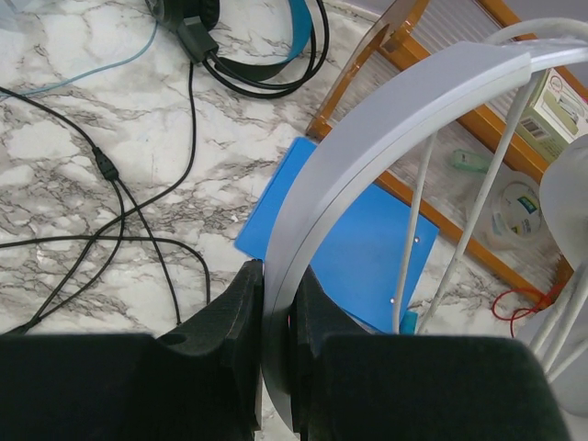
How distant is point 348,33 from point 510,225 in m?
0.359

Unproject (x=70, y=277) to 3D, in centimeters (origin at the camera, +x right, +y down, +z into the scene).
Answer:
(-21.8, 5.1, 34.3)

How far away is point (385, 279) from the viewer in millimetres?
452

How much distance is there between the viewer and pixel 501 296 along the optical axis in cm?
52.9

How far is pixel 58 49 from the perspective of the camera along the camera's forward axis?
365 mm

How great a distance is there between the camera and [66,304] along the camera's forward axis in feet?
1.114

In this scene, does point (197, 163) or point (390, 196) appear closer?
point (197, 163)

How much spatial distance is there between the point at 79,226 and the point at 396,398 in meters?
0.391

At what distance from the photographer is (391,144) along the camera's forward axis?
76mm

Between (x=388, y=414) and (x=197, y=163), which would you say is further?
(x=197, y=163)

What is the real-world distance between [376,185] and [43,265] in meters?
0.380

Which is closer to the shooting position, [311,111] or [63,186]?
[63,186]

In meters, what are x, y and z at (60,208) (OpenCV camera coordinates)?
(-0.231, -0.016, 0.348)

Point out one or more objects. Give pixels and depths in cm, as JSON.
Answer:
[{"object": "white headphones", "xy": [386, 119], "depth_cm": 8.0}, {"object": "table", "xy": [73, 138], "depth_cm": 36.0}]

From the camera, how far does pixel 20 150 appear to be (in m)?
0.342

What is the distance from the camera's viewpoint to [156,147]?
1.275 feet

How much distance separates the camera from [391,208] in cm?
47.0

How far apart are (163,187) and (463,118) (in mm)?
438
